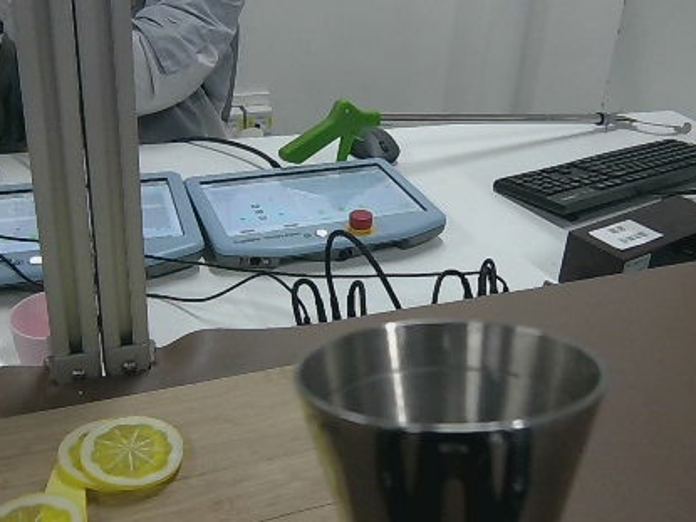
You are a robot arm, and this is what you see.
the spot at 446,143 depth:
133 centimetres
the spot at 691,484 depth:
50 centimetres
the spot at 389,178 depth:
110 centimetres
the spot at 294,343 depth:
60 centimetres
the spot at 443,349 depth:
13 centimetres
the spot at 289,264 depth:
91 centimetres
